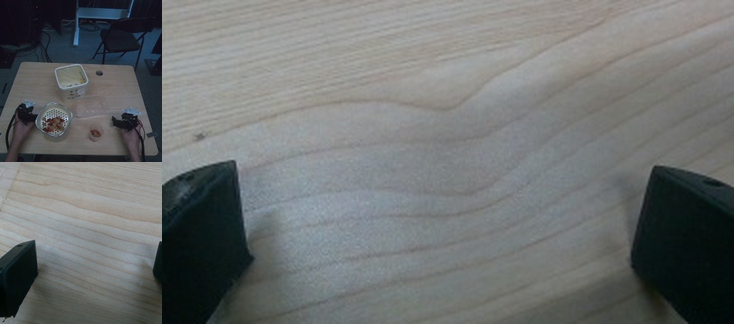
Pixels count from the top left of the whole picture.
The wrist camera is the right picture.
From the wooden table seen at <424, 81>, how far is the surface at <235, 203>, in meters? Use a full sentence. Taking depth into account, the wooden table seen at <424, 81> and the surface at <235, 203> are 0.065 m apart.
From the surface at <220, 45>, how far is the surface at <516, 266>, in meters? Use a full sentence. Taking depth into account, the surface at <220, 45> and the surface at <516, 266> are 0.107 m apart.
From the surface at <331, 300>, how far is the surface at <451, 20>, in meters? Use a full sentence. Taking depth into account, the surface at <331, 300> and the surface at <451, 20> are 0.091 m apart.
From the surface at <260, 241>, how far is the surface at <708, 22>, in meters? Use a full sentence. Taking depth into account, the surface at <260, 241> and the surface at <708, 22> are 0.148 m apart.
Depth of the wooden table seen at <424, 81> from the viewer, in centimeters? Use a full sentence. In camera coordinates, the wooden table seen at <424, 81> has a depth of 12.2 cm.
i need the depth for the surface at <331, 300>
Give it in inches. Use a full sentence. The distance between the lens and the surface at <331, 300> is 3.7 in.
